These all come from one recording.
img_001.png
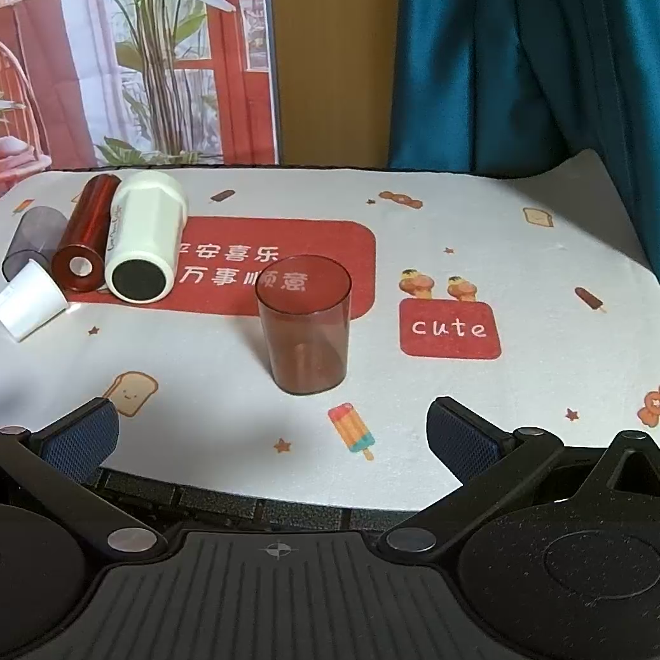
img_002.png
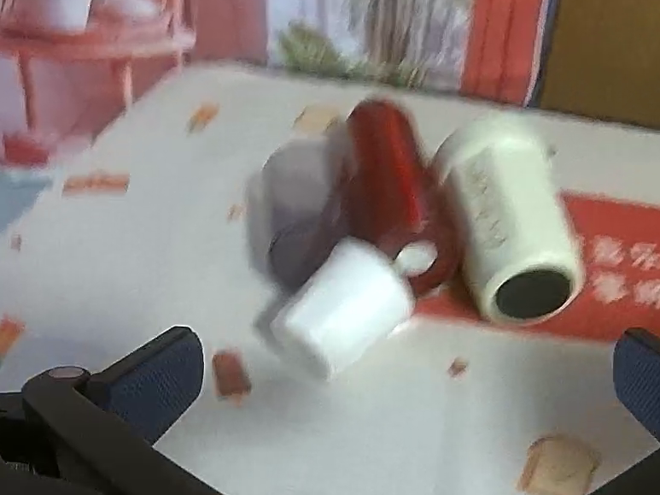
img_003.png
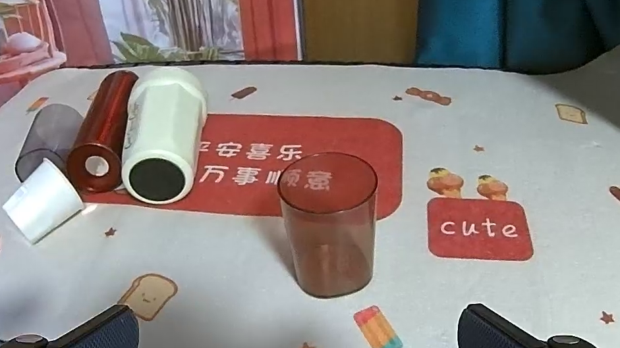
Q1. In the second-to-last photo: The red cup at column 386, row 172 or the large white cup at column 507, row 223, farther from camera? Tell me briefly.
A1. The red cup, I'd say.

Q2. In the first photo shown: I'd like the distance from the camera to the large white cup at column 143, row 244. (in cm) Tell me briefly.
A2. Looks like 43.6 cm.

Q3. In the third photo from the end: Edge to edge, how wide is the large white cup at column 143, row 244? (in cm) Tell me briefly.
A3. I'd estimate 7.5 cm.

